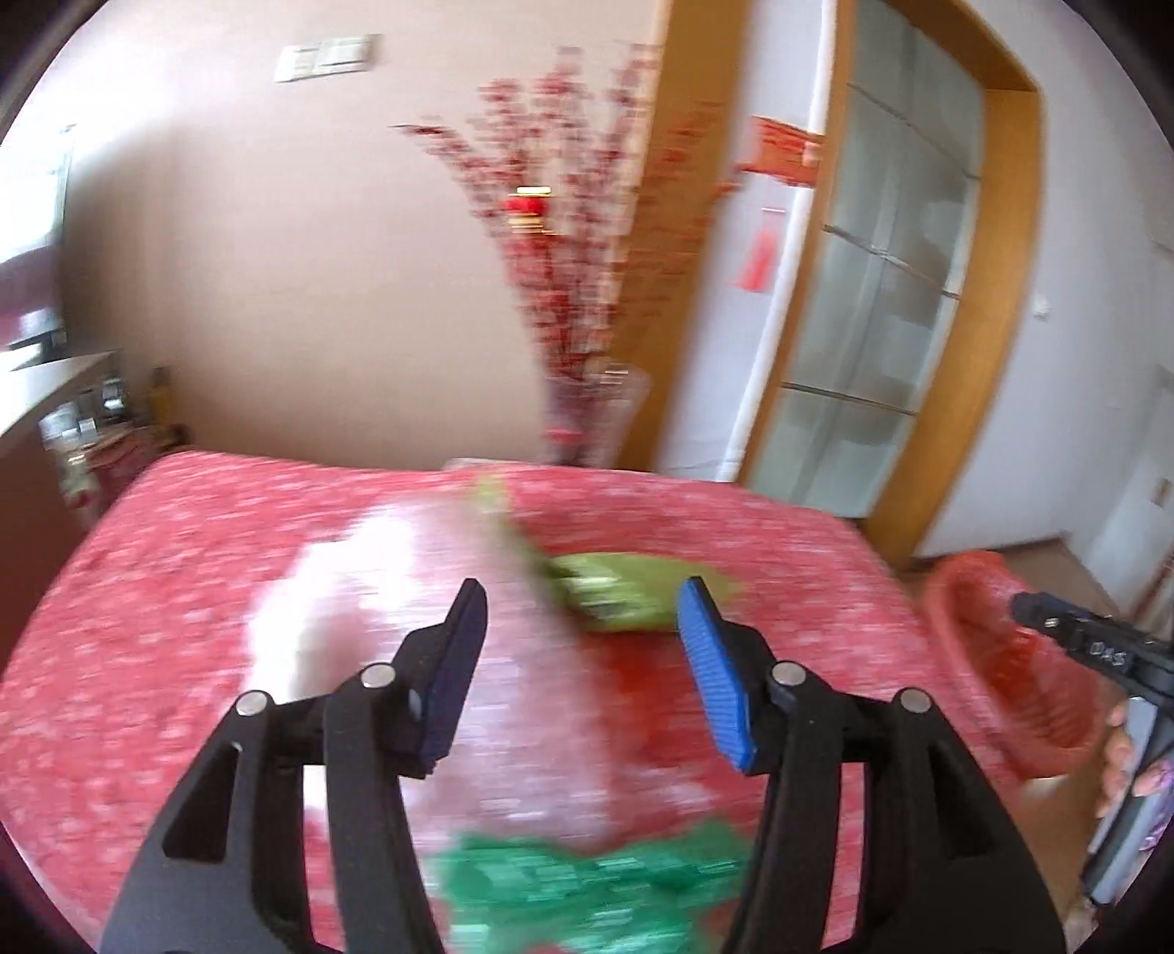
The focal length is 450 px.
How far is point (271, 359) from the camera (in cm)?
72.4
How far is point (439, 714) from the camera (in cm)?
6.9
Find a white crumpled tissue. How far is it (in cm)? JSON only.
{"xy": [331, 610], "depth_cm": 18.0}
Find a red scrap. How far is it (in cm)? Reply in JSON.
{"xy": [646, 683], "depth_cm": 22.2}
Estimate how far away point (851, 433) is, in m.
1.436
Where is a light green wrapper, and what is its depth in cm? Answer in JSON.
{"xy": [624, 588], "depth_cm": 22.0}
